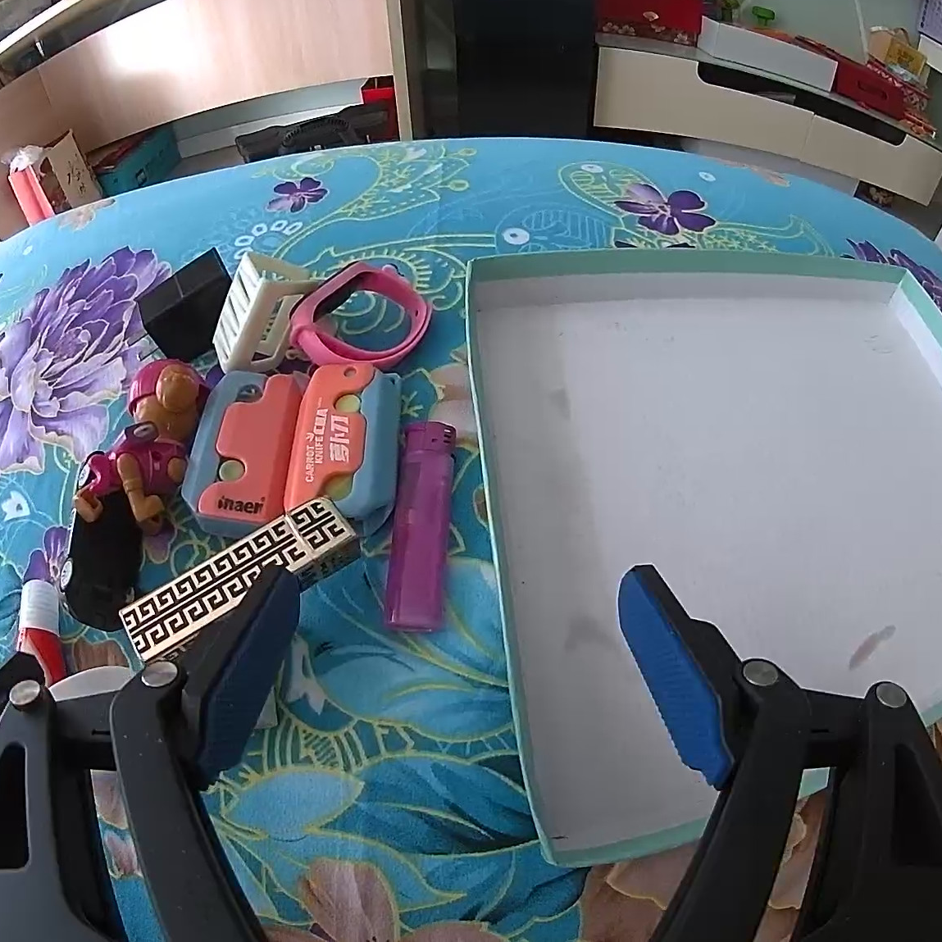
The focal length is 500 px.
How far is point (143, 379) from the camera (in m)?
0.187
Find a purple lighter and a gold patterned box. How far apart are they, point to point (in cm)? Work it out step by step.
Purple lighter: pixel (414, 588), depth ≈ 16.4 cm
Gold patterned box: pixel (309, 540), depth ≈ 14.9 cm
Gap in the image plane ≈ 3.6 cm
Depth gap = 16.4 - 14.9 = 1.5 cm
Straight-line distance = √(gap in the image plane² + depth gap²) = √(3.6² + 1.5²) = 3.9 cm
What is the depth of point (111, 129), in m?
1.085
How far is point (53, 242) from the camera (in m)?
0.323
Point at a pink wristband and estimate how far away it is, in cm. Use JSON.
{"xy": [323, 348], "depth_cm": 20.2}
